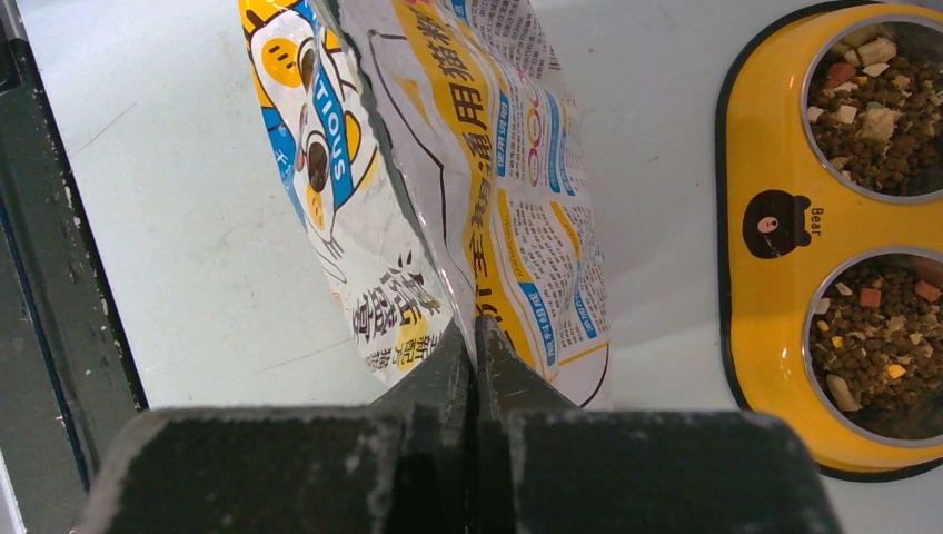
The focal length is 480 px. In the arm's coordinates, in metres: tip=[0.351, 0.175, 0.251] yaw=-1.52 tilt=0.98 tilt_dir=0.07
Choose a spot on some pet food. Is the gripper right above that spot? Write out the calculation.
Pet food: at (873, 95)
Where the gripper would land: (486, 319)
Gap right in the image ~ 0.293 m
Gap up in the image ~ 0.165 m
Image right, in the arm's axes = (cos(yaw), sin(yaw)) = (cos(-1.52), sin(-1.52)) = (0.051, -0.999)
Image up, in the arm's axes = (-sin(yaw), cos(yaw)) = (0.999, 0.051)
Move = gap right * image right + gap up * image up = 0.293 * (0.051, -0.999) + 0.165 * (0.999, 0.051) = (0.180, -0.284) m
Goal = tip + move = (0.351, 0.175) + (0.180, -0.284) = (0.531, -0.109) m
Distance to move = sqrt(0.180**2 + (-0.284)**2) = 0.336 m
Lined up (within 0.02 m)? 0.336 >= 0.02, so no
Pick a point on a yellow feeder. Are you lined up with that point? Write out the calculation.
Yellow feeder: at (767, 145)
Where the gripper would land: (486, 319)
Gap right in the image ~ 0.214 m
Gap up in the image ~ 0.129 m
Image right, in the arm's axes = (cos(yaw), sin(yaw)) = (cos(-1.52), sin(-1.52)) = (0.051, -0.999)
Image up, in the arm's axes = (-sin(yaw), cos(yaw)) = (0.999, 0.051)
Move = gap right * image right + gap up * image up = 0.214 * (0.051, -0.999) + 0.129 * (0.999, 0.051) = (0.140, -0.207) m
Goal = tip + move = (0.351, 0.175) + (0.140, -0.207) = (0.491, -0.032) m
Distance to move = sqrt(0.140**2 + (-0.207)**2) = 0.250 m
Lined up (within 0.02 m)? 0.250 >= 0.02, so no
